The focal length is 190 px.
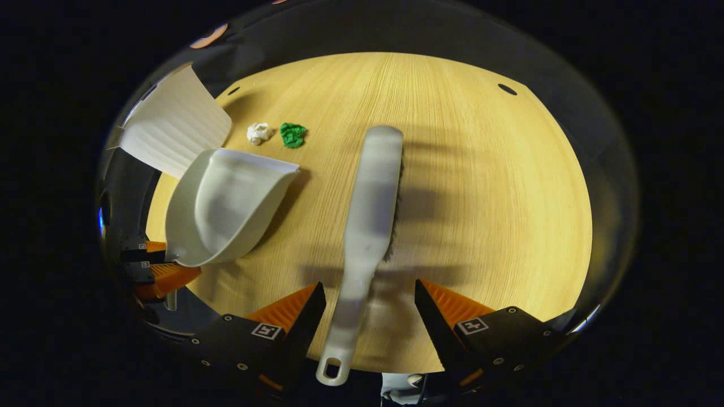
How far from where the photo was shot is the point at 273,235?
195 millimetres

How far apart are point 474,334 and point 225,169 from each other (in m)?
0.354

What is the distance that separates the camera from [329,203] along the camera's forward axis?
0.633 ft

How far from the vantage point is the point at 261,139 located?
0.235m

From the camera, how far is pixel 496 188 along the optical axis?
16.5 centimetres

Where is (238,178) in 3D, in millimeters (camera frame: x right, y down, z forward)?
(-170, -70, 223)

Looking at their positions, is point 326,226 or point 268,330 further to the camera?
point 326,226

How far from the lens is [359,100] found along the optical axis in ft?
0.775

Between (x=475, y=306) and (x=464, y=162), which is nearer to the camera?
(x=475, y=306)

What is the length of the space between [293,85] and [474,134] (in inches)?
14.18

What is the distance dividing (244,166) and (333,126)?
5.59 inches

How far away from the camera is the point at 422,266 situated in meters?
0.162

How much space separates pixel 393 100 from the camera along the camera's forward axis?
0.226 m

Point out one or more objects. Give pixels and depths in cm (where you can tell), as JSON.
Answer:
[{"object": "light wood-grain desktop", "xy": [481, 198], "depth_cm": 16.7}, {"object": "broom", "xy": [370, 209]}]

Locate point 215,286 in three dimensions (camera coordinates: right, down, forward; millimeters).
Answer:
(-206, 108, 194)

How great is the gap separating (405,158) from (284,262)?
0.186m

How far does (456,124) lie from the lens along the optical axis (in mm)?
199

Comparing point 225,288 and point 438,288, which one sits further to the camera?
point 225,288
